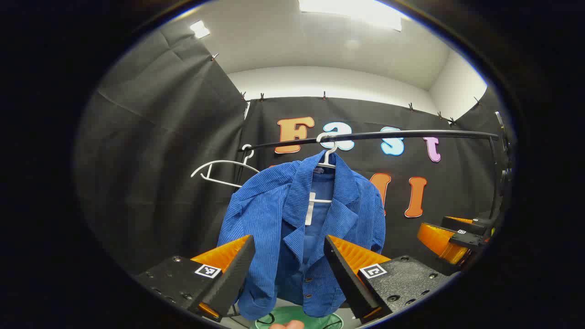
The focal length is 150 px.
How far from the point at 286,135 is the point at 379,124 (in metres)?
0.664

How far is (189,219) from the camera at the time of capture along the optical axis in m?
0.602

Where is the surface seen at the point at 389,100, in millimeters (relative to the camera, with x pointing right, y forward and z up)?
(1299, 1429, 994)

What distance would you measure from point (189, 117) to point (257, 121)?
59.9 centimetres

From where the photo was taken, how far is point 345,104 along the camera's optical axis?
3.112ft

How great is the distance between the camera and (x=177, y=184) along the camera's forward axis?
55.1cm

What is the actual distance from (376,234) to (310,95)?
1160mm

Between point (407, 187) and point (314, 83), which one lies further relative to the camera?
point (314, 83)

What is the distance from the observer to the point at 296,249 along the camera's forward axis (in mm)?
243

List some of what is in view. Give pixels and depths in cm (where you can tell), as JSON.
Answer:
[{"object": "white hanger", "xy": [327, 157]}, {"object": "black rail", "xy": [388, 135], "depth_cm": 27.3}, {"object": "jacket", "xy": [301, 228], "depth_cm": 27.4}]

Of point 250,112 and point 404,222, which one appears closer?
point 404,222

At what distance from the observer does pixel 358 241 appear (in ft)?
0.895

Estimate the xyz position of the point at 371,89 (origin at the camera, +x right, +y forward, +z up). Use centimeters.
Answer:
(107.4, 150.2, 117.2)

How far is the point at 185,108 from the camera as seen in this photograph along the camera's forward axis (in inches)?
21.77

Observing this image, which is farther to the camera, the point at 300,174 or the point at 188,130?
the point at 188,130

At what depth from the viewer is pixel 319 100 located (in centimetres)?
101.6

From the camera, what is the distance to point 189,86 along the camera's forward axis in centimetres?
52.6

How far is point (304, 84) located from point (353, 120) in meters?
1.246
